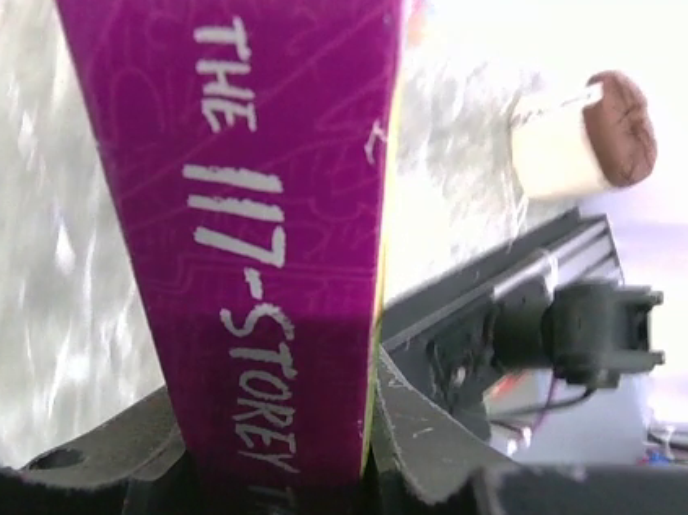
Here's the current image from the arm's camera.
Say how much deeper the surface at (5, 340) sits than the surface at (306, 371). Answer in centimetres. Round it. 26 centimetres.
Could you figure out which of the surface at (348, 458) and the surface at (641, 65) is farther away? I'd go with the surface at (641, 65).
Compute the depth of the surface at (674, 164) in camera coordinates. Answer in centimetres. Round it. Somewhere near 74 centimetres.
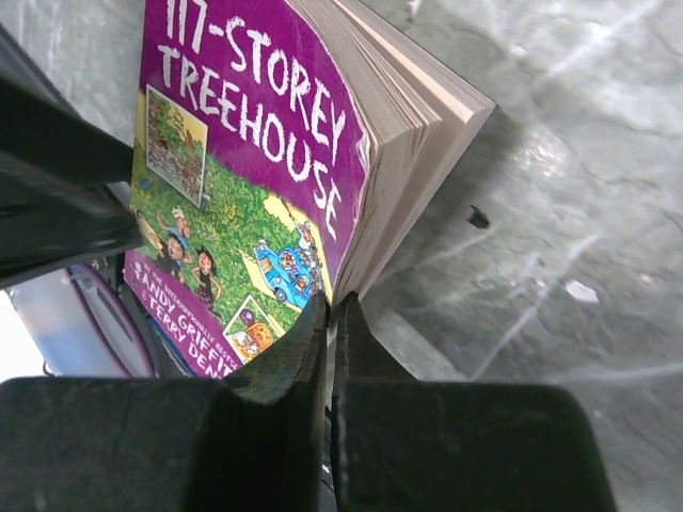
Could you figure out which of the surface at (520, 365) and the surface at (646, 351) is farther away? I'd go with the surface at (520, 365).
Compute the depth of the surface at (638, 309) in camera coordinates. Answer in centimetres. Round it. Somewhere near 11 centimetres.
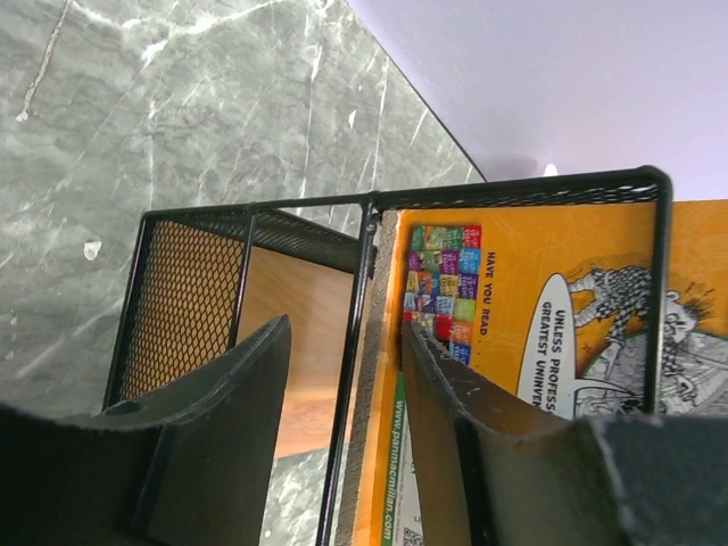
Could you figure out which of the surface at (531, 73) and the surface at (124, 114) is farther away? I'd go with the surface at (531, 73).
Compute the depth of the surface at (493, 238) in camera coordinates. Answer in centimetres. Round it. Somewhere near 14 centimetres.
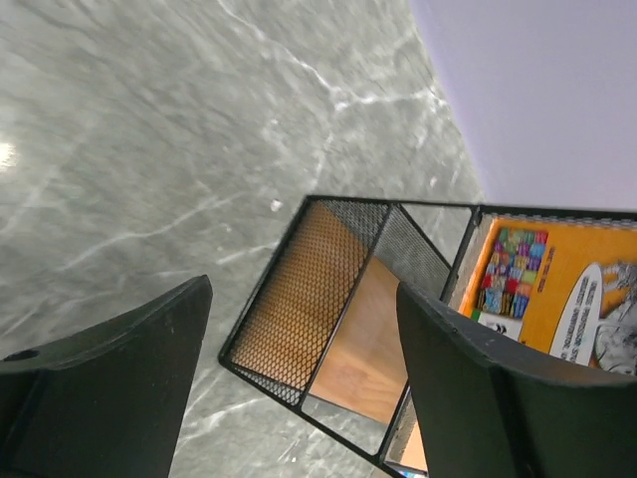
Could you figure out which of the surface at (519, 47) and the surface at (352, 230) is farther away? I'd go with the surface at (519, 47).
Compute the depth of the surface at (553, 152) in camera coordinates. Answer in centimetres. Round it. Somewhere near 50 centimetres.
